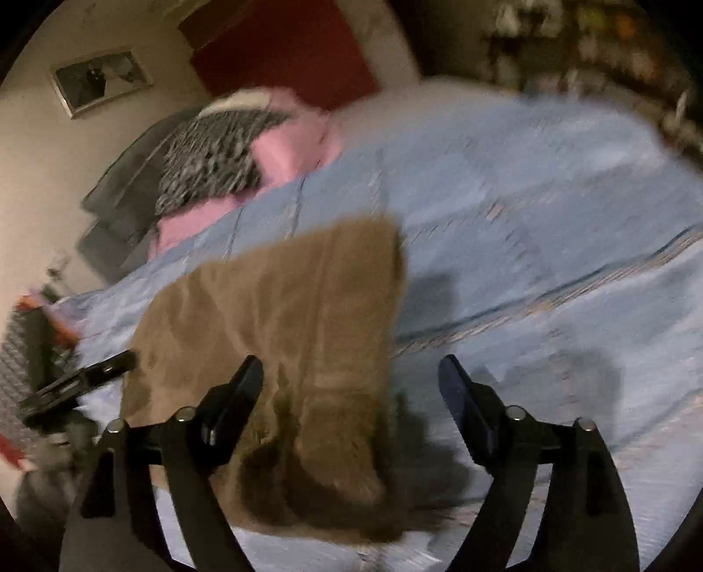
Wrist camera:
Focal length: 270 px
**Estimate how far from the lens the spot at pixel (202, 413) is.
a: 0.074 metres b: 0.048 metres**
a: 0.074 metres

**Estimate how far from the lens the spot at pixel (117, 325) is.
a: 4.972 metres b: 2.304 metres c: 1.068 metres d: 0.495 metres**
d: 0.495 metres

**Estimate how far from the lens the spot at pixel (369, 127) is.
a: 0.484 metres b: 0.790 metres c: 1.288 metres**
c: 1.288 metres

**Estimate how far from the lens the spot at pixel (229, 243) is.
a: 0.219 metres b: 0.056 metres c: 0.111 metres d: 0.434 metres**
d: 0.434 metres

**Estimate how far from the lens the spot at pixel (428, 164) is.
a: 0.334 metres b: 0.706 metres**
a: 0.334 metres

